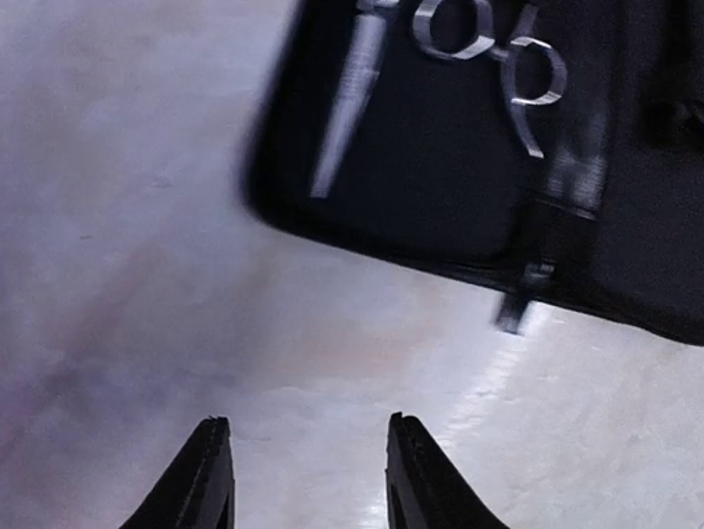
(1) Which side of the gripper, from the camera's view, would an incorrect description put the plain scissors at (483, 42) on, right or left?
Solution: left
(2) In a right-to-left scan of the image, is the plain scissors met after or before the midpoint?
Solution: before
